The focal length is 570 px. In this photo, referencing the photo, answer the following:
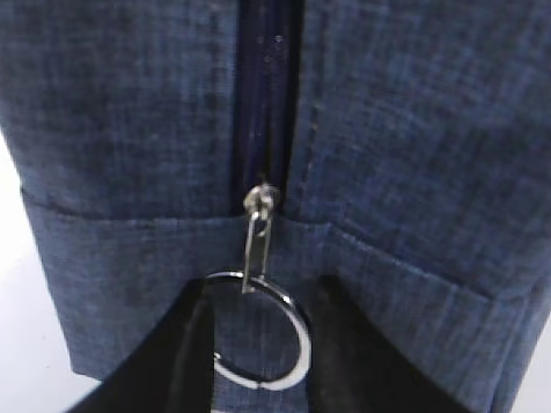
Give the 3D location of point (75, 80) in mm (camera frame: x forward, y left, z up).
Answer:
(90, 32, 20)

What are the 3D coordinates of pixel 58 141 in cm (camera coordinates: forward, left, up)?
(9.8, 3.8, 1.1)

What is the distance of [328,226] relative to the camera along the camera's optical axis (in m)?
0.10

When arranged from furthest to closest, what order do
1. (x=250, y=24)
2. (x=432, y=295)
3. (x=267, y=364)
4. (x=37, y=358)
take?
(x=37, y=358) > (x=267, y=364) > (x=432, y=295) > (x=250, y=24)

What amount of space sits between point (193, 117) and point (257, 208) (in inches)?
0.77

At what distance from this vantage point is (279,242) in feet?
0.35

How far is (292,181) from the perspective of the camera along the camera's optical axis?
0.10 m

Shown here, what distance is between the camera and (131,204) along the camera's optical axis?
108mm

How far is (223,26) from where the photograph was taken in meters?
0.08

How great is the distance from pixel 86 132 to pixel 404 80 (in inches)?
2.10

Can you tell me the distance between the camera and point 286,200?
0.332 feet

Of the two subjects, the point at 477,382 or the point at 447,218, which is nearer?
the point at 447,218

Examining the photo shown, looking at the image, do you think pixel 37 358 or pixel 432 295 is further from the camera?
pixel 37 358

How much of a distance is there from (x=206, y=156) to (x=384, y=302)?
44 millimetres

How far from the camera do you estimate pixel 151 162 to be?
0.10 meters

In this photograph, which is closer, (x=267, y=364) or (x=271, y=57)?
(x=271, y=57)

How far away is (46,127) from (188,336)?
0.04m

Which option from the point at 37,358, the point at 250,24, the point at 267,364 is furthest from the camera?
the point at 37,358

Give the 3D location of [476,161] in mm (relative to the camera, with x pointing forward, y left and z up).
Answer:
(83, -29, 7)

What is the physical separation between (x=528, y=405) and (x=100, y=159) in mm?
145

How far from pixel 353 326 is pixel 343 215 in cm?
1.9

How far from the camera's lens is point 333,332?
0.09 metres

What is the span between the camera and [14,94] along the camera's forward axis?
9.3 cm
